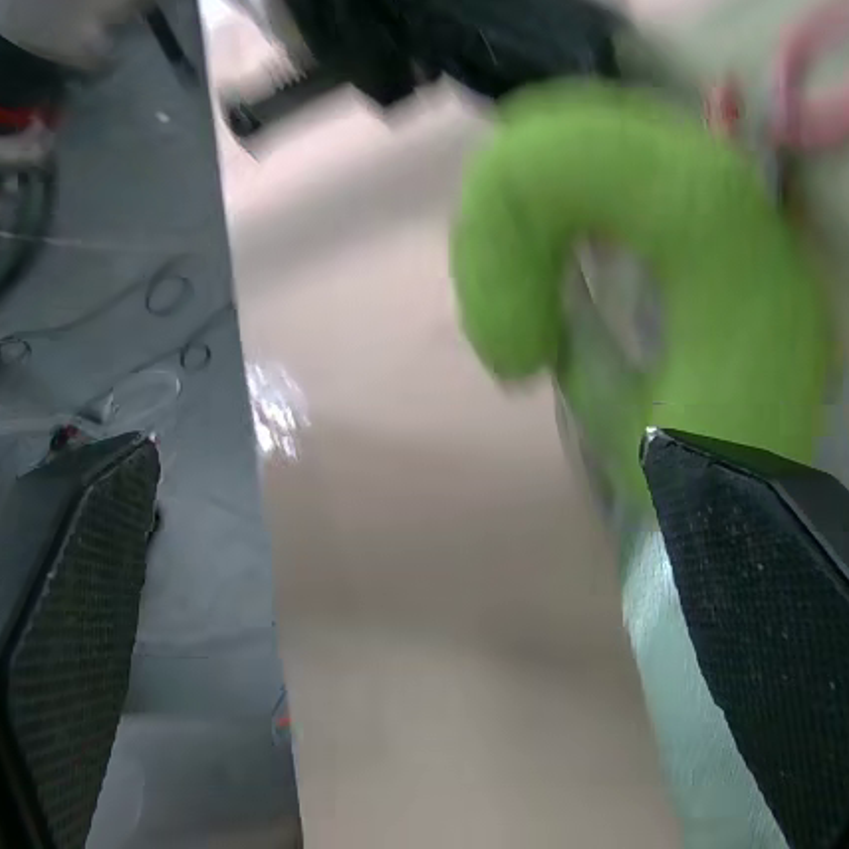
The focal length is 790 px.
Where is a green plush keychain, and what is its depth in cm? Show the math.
Position in the image: (588, 159)
Edge pixels: (464, 319), (799, 246)
Apparent size = sqrt((799 - 464)**2 + (319 - 246)**2) = 343 px
Actual size ~ 5.3 cm
Distance from the camera = focal length * actual size / apparent size = 790 * 5.3 / 343 = 12.2 cm
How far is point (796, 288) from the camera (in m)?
0.118
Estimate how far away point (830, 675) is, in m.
0.066
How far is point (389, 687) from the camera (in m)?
0.238
